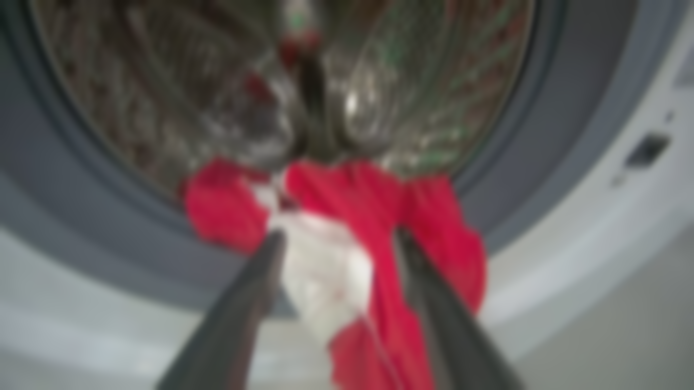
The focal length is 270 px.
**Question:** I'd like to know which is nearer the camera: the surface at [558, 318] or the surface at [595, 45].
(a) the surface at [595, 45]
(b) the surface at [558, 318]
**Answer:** a

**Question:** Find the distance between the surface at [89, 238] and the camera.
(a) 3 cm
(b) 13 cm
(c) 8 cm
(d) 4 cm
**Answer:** b

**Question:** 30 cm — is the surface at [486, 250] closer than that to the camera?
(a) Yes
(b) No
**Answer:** a

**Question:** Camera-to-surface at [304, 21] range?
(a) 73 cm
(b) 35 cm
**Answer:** b

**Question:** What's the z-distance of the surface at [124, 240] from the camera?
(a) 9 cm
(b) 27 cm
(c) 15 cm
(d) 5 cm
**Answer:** c

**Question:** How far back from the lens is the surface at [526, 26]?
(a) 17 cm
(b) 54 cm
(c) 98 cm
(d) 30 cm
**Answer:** a

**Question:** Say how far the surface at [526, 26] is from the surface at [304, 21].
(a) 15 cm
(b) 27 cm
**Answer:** b

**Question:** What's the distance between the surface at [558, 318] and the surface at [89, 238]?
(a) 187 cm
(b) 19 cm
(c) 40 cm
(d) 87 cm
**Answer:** c

